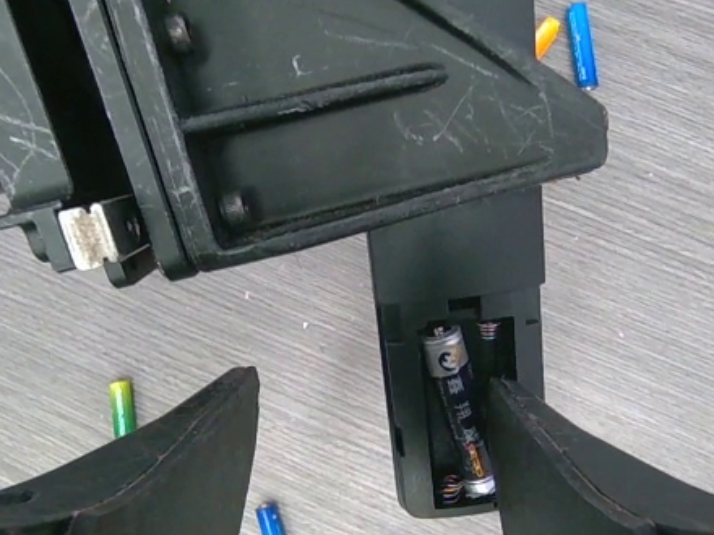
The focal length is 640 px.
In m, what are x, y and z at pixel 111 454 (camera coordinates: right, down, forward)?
(-0.037, 0.028, 0.094)

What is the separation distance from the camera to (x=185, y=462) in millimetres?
96

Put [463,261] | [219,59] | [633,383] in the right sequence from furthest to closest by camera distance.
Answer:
[633,383]
[463,261]
[219,59]

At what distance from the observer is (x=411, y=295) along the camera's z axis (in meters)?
0.14

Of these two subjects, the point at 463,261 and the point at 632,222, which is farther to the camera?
the point at 632,222

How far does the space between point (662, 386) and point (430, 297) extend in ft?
0.74

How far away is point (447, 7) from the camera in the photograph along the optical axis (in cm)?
11.5

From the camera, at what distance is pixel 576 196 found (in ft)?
1.05

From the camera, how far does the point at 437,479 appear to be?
150mm

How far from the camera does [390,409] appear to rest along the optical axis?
0.480 feet

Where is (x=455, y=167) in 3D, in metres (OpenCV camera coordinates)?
(0.019, -0.019, 0.121)

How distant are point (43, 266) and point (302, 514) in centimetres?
19.3

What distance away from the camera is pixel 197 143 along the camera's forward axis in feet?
0.36

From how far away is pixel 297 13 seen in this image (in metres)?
0.11

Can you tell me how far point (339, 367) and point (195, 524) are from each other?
0.23 metres

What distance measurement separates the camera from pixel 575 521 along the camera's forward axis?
0.08m

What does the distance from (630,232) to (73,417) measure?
1.005ft

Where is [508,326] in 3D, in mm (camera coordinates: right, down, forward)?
(34, 13, 141)

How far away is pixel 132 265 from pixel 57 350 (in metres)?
0.26

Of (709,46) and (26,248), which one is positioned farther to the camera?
(26,248)

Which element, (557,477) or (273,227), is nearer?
(557,477)

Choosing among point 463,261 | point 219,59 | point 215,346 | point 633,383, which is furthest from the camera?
point 215,346

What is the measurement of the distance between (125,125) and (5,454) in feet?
1.02
